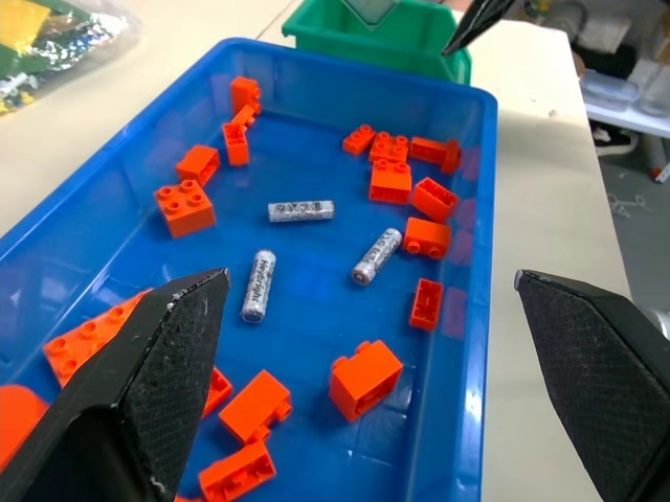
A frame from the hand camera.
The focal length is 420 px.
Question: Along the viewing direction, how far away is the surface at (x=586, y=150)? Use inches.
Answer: 16.5

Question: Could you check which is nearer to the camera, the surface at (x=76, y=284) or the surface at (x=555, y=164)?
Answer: surface at (x=76, y=284)

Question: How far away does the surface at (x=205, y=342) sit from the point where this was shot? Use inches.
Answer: 3.3

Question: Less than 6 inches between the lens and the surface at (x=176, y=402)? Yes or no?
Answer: Yes.

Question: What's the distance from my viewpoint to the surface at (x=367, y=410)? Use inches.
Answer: 8.3

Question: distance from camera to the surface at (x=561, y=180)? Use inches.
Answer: 14.7

